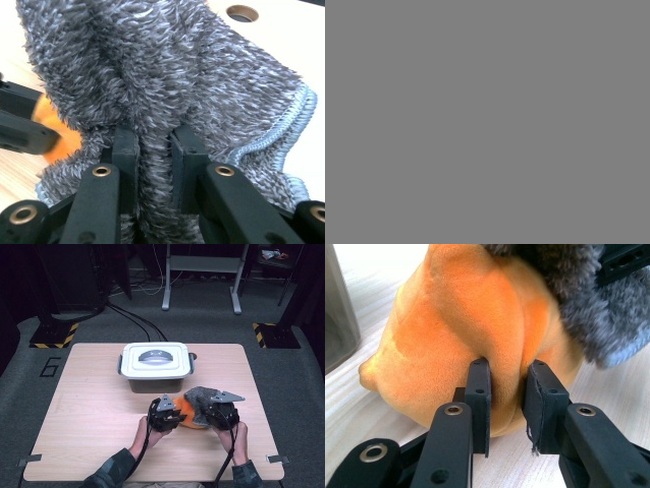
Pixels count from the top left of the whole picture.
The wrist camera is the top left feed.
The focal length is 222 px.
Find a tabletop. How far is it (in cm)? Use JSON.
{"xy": [242, 12], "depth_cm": 35.2}
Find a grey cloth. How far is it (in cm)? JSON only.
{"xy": [160, 76], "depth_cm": 8.4}
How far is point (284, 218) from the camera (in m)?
0.060
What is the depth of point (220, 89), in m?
0.106
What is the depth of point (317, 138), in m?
0.224
